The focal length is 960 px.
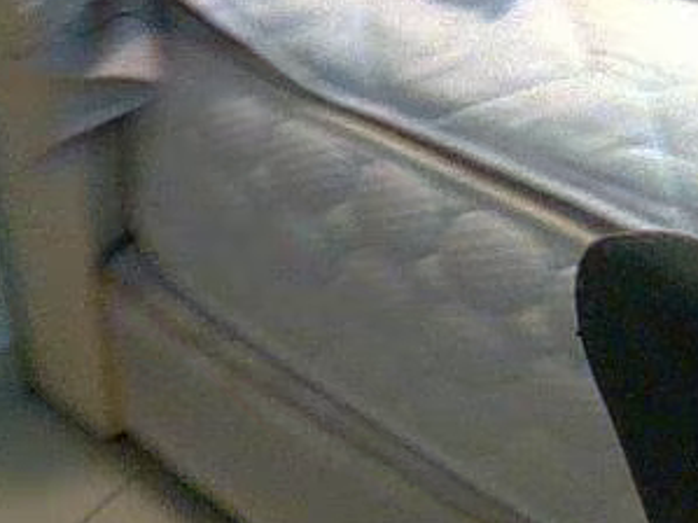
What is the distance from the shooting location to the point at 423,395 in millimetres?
688

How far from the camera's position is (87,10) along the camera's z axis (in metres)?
0.650

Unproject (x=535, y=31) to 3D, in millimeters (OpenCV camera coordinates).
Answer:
(110, -138, 589)

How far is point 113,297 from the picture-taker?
880 mm

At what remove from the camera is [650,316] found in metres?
0.096

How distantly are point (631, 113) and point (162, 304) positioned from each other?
1.466ft

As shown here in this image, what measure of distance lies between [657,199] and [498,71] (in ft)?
0.383

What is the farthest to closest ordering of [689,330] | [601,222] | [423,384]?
[423,384] > [601,222] > [689,330]

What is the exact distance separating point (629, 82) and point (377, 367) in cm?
26.7

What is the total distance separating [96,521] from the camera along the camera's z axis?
37.56 inches

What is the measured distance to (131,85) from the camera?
708 mm

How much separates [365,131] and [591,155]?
143 millimetres

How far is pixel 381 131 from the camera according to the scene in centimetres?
62.1

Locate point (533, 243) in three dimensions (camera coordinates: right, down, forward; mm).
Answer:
(105, -11, 582)

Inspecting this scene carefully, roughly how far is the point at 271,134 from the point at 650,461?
585 mm

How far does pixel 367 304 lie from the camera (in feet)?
2.234

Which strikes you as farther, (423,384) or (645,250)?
(423,384)

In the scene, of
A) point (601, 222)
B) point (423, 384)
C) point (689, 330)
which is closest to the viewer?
point (689, 330)

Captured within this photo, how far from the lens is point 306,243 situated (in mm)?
690

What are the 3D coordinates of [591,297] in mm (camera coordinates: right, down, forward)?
(25, 4, 106)

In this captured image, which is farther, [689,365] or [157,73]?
[157,73]

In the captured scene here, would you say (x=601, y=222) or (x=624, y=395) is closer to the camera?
(x=624, y=395)

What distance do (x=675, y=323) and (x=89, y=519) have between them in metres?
0.942
